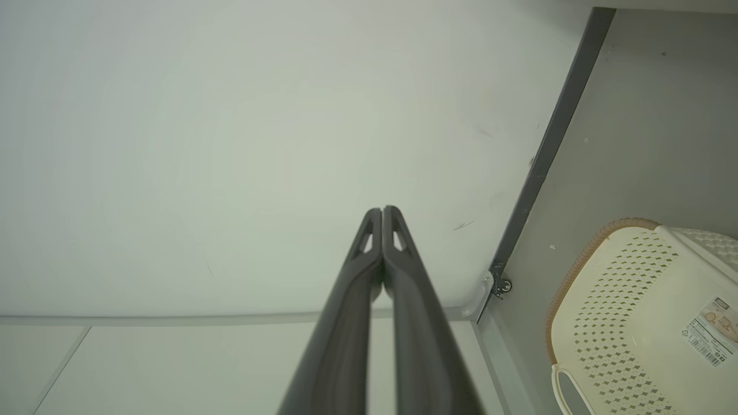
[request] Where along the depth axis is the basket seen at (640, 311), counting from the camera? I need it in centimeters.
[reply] 43.6
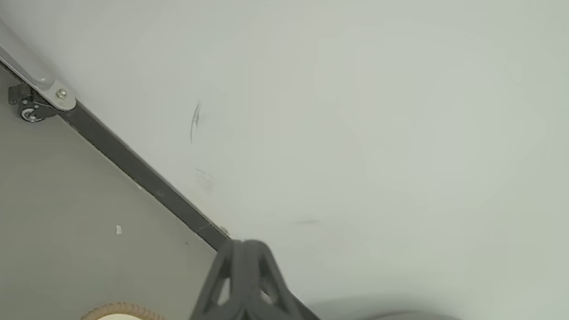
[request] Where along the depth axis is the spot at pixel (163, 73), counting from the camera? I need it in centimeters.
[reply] 59.0
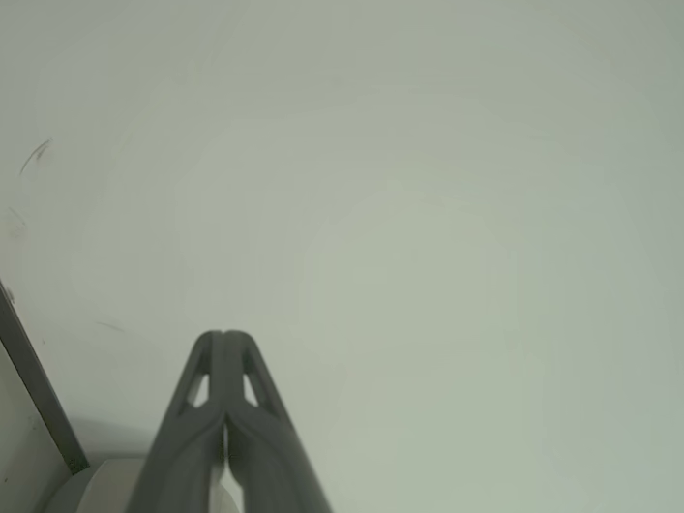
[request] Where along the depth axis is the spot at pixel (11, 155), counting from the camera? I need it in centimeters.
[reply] 49.5
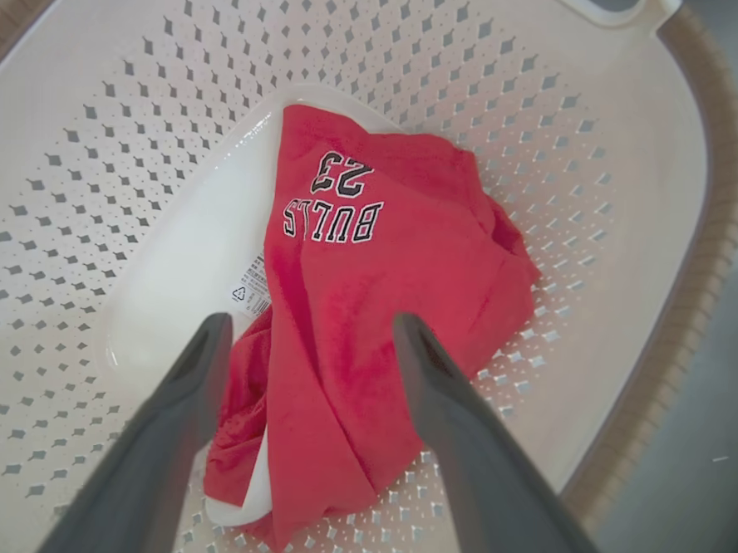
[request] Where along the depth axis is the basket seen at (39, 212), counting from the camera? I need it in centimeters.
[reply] 16.8
